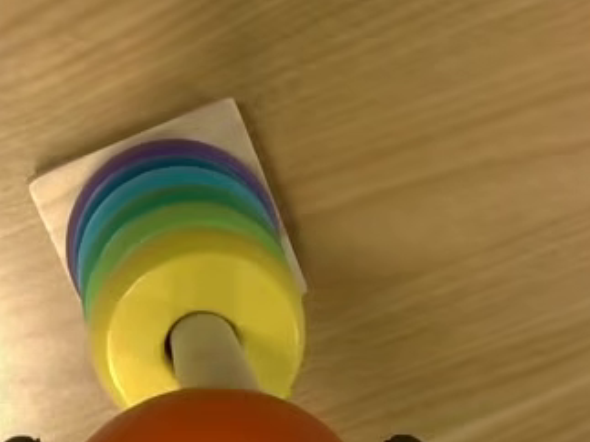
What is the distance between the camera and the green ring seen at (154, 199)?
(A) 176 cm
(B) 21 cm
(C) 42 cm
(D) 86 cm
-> B
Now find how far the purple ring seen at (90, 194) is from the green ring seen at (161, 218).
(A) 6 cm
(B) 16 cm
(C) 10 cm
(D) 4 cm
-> A
